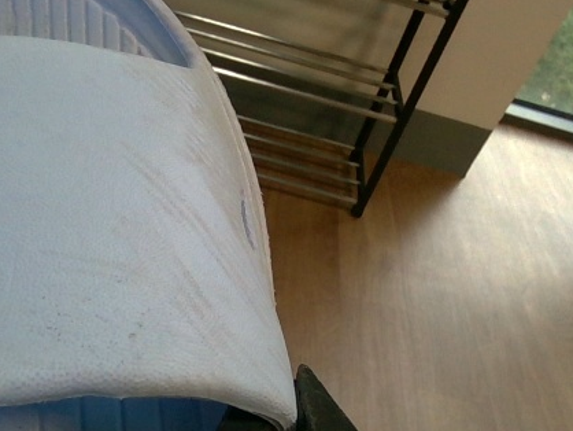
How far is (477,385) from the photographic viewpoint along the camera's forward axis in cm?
74.3

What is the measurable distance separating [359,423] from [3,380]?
0.639 metres

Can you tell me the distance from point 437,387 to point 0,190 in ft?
2.381

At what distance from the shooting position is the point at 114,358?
6.4 centimetres

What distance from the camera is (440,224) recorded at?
1.011 metres

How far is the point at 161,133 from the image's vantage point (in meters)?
0.096

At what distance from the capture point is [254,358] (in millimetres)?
79

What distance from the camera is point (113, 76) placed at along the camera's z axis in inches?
3.98

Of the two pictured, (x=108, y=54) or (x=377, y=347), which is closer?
(x=108, y=54)

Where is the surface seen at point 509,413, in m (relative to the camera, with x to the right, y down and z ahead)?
(0.292, 0.261, 0.723)

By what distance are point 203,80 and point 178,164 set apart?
0.032 metres

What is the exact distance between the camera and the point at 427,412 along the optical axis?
2.246ft

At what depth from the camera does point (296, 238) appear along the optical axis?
33.48 inches

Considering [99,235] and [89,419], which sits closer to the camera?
[99,235]

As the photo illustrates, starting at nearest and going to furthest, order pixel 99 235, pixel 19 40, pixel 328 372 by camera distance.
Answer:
pixel 99 235
pixel 19 40
pixel 328 372

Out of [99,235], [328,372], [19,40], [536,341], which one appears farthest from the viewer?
[536,341]

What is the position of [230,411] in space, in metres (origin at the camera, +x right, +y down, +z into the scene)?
(-0.008, 0.029, 0.080)

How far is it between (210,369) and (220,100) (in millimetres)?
67

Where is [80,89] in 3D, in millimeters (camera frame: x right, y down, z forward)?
(-36, -22, 95)

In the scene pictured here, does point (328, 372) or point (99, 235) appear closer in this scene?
point (99, 235)

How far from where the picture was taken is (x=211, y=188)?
96 millimetres

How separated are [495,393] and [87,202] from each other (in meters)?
0.772
